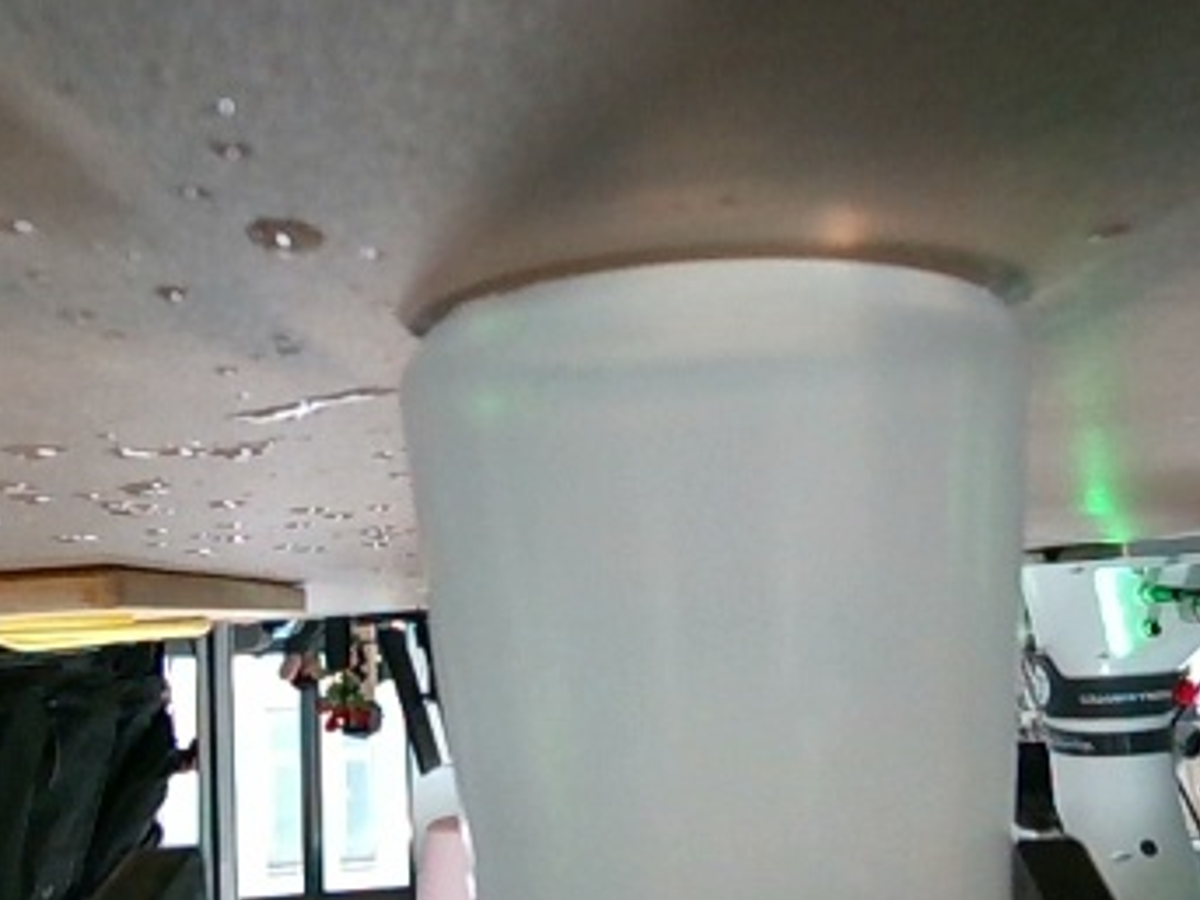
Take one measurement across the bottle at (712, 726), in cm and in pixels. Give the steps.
Physical size ≈ 5.8 cm
Edges: (449, 726), (1012, 726)
Size in the image = 1012 - 449 = 563 px
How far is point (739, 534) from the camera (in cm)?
12.1
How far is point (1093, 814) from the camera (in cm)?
119.2
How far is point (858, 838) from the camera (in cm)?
12.3
